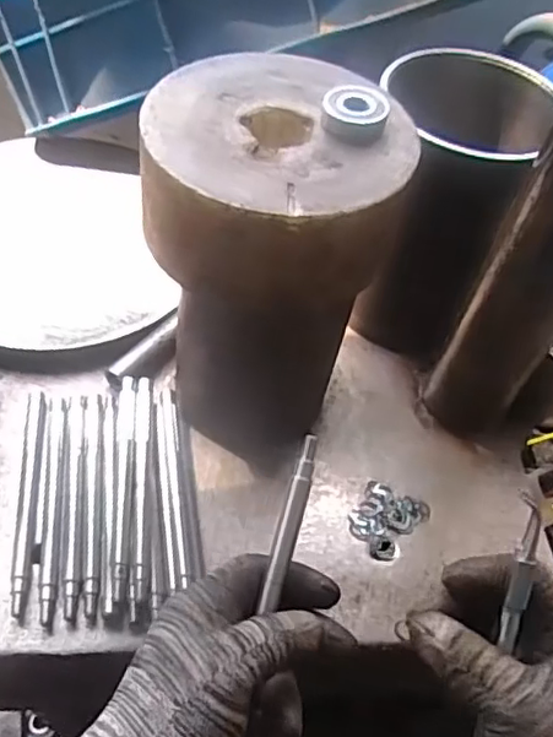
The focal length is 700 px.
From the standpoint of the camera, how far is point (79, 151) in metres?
0.667

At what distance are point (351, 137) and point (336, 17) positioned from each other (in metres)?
0.271

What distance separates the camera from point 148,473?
1.512 feet

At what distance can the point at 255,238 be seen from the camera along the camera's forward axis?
1.128ft

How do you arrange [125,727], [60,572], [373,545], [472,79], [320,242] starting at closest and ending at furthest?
[125,727] → [320,242] → [60,572] → [373,545] → [472,79]

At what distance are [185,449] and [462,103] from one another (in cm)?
34.1

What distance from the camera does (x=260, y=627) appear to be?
1.038 ft

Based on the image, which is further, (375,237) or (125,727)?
(375,237)

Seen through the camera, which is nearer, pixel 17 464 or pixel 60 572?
pixel 60 572

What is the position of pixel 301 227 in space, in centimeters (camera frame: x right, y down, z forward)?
(1.1, -6.7, 34.1)

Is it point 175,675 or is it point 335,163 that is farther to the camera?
point 335,163

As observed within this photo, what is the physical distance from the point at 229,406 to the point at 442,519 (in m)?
0.167

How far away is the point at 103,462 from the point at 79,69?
0.360 metres

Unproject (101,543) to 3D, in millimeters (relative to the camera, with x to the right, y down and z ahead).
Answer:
(-111, 111, 432)

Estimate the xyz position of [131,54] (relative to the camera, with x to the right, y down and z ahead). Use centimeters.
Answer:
(-12.6, -27.1, 61.5)

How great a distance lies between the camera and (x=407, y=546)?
474 millimetres

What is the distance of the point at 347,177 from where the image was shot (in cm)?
35.9

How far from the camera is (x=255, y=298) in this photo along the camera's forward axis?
37.9 centimetres

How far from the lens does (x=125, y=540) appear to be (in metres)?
0.430

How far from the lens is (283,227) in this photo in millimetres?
339

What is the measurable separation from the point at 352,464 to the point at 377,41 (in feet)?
1.170

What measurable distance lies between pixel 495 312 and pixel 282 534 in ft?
0.701

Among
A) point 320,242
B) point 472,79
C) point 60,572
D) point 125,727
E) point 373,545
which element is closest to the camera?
point 125,727
